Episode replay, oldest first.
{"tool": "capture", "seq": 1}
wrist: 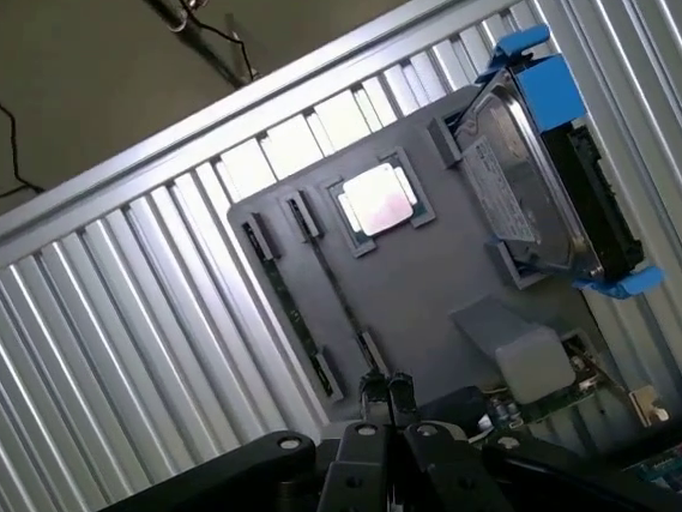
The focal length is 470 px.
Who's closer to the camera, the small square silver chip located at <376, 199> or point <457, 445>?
Point <457, 445>.

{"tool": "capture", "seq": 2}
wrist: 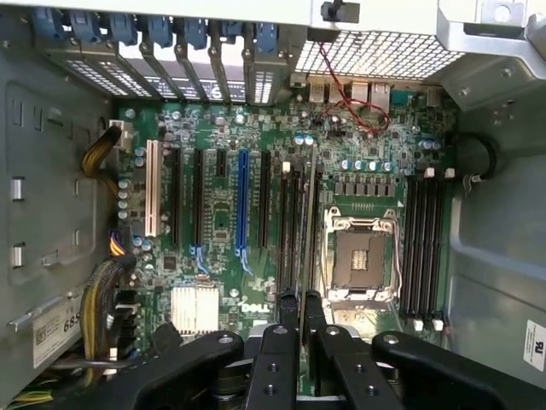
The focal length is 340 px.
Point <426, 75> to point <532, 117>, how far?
My estimate is 8.3 cm.

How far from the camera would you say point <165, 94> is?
That's 28.8 cm.

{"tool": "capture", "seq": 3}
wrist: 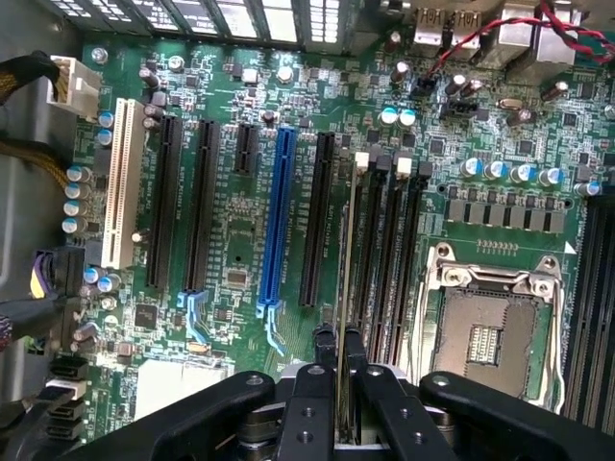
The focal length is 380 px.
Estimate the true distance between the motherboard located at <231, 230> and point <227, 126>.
Around 5.6 cm.

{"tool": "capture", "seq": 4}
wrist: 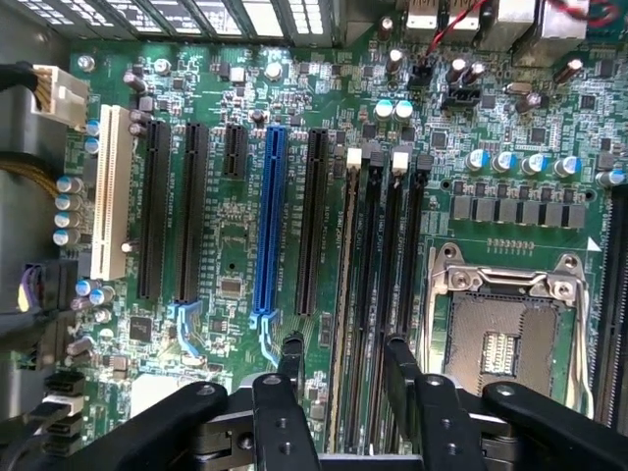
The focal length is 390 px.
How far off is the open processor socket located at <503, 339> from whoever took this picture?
That's 18.4 cm.

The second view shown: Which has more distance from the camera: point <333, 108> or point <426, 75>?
Point <333, 108> is more distant.

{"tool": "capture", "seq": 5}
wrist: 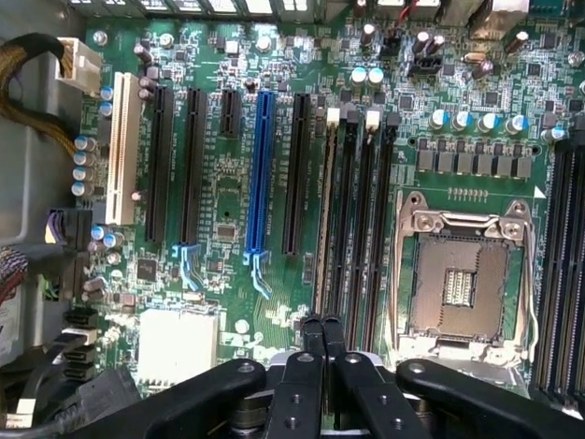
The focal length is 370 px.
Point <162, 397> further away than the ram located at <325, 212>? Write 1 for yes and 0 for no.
0

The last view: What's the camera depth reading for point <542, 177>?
Somewhere near 19.9 cm.

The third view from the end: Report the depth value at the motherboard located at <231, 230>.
The depth is 20.3 cm.

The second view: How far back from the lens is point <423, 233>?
33.1 cm.

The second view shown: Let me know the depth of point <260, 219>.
Point <260, 219> sits about 31.0 cm away.

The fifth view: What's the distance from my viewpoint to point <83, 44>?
Point <83, 44> sits about 20.4 cm away.

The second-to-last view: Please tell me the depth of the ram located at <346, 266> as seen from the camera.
Estimated at 18.8 cm.

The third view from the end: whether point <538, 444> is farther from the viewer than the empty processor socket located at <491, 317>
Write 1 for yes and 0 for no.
0

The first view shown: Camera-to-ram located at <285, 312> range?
I'd estimate 33.3 cm.

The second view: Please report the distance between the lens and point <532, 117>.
Maybe 23.6 cm.

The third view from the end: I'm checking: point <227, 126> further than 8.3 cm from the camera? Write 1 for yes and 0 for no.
1

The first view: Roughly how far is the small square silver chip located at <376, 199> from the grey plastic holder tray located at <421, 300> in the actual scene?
I'd say 8.0 cm.

